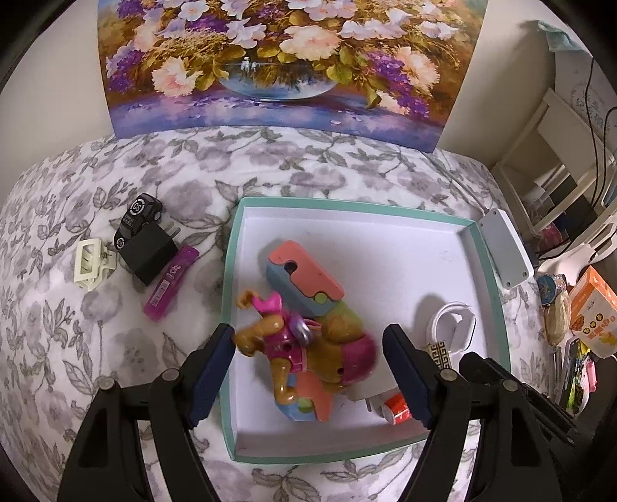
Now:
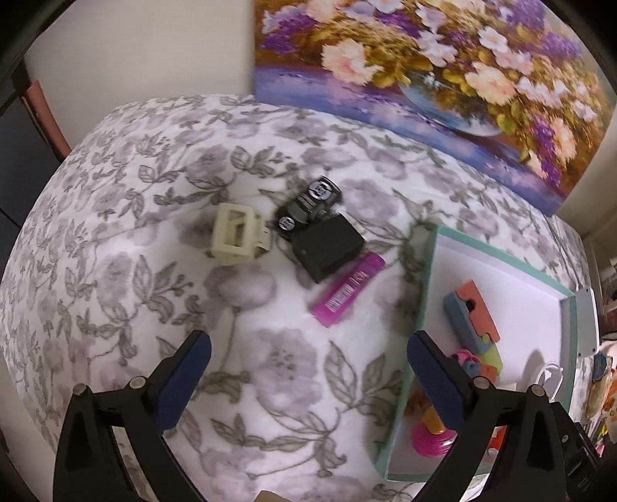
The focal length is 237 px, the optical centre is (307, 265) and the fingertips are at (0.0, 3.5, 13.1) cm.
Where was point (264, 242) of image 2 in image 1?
[109, 263]
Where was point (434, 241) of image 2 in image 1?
[241, 215]
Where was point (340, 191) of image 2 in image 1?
[158, 201]
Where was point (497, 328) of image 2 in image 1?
[338, 283]
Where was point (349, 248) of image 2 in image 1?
[156, 249]
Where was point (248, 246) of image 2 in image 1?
[95, 271]
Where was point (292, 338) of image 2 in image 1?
[136, 336]
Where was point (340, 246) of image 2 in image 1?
[147, 250]
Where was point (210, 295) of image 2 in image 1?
[85, 317]
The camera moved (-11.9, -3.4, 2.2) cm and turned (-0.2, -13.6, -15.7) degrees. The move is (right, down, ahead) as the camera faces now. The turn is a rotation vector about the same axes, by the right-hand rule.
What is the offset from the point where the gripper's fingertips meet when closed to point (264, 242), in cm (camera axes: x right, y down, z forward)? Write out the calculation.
Match in image 1: (109, 263)
Lens distortion: too large to triangulate
Estimated depth ≈ 21.6 cm
Right of the camera = (x − centre x) × depth ÷ focal length = (264 − 307) × 21.6 ÷ 237 = -3.9 cm
Down from the camera = (y − centre y) × depth ÷ focal length = (242 − 265) × 21.6 ÷ 237 = -2.1 cm
Offset = (right, down, depth) − fingertips = (-3.9, -2.1, 21.6) − (0.0, 3.5, 13.1) = (-3.9, -5.6, 8.5) cm
Is that point where the fingertips would close? no
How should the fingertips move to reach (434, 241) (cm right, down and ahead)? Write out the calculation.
Match in image 1: (241, 215)
Lens distortion: too large to triangulate
Estimated depth ≈ 19.6 cm
Right of the camera ≈ 11.7 cm
Down from the camera ≈ -2.2 cm
Offset = (right, down, depth) − fingertips = (11.7, -2.2, 19.6) − (0.0, 3.5, 13.1) = (11.7, -5.7, 6.5) cm
Is that point where the fingertips would close? no
